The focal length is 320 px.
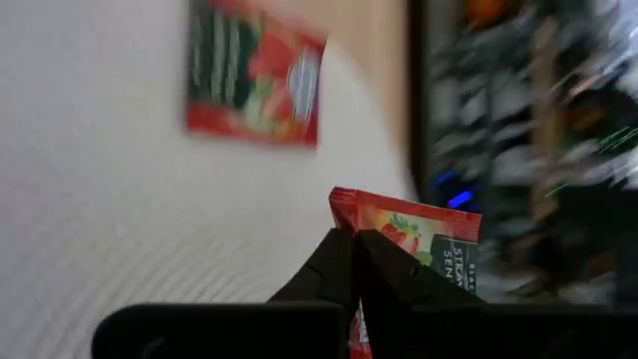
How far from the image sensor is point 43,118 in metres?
0.086

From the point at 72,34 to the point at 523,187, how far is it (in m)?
2.845

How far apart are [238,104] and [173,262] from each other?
0.224 feet

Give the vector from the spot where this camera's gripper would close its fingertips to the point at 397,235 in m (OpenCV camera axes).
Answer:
(0.016, 0.000, 0.000)

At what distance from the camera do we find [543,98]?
7.744 feet

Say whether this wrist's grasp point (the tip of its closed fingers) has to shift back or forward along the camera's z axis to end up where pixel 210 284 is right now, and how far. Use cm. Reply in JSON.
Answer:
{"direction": "forward", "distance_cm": 1.9}

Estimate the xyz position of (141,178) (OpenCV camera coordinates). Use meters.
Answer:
(-0.060, -0.001, 0.107)

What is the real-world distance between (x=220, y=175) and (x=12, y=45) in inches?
2.77

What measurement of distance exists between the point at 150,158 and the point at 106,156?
13 mm

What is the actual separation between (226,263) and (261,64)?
0.294 ft

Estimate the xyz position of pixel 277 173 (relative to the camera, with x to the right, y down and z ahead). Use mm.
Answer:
(-21, -4, 157)

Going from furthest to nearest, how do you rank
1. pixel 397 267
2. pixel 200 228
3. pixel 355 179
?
pixel 355 179 > pixel 200 228 > pixel 397 267

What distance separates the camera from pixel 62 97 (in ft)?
0.294

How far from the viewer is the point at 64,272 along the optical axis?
91 millimetres

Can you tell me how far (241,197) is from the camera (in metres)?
0.140

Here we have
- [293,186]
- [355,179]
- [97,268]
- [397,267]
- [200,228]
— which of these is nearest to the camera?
[397,267]

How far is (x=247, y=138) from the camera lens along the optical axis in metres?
0.141

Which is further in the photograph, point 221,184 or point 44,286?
point 221,184

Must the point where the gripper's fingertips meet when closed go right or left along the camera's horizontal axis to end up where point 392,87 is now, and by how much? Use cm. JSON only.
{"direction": "right", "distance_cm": 4.7}

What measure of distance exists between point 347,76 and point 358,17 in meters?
0.048

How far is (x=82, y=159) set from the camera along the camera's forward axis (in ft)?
0.307

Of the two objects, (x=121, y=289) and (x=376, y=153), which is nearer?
(x=121, y=289)

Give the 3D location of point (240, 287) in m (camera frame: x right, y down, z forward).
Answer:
(-0.035, 0.046, 0.141)

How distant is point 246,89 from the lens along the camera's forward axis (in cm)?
14.0

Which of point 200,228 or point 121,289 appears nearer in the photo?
point 121,289

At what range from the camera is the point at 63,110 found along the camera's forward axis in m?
0.090

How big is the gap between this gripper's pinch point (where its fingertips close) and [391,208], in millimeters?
17
